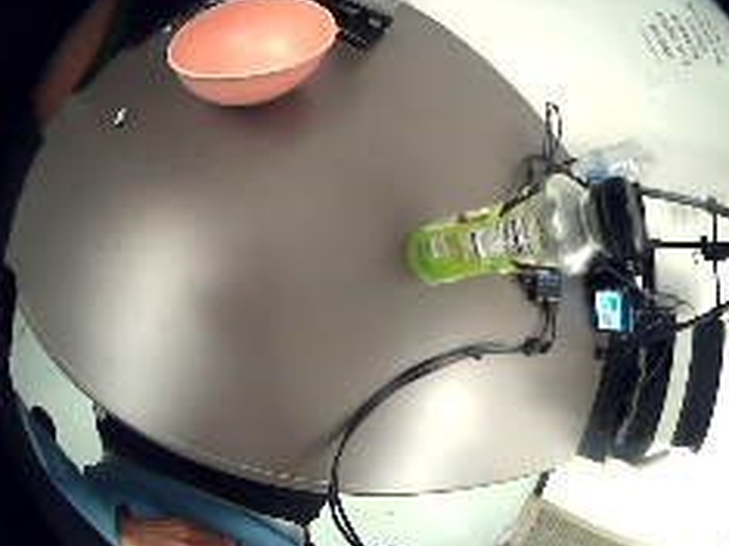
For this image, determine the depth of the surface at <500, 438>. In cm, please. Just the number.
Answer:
26.6
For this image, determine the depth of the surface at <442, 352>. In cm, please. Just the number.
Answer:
24.8
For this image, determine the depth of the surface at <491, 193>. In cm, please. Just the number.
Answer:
30.5
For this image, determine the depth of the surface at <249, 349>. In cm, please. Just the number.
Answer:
19.0
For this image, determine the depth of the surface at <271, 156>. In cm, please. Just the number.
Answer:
21.4
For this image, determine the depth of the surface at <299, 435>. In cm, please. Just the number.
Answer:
19.0
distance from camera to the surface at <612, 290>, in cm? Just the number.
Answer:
32.3
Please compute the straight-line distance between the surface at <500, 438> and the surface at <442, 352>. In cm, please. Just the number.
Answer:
20.3
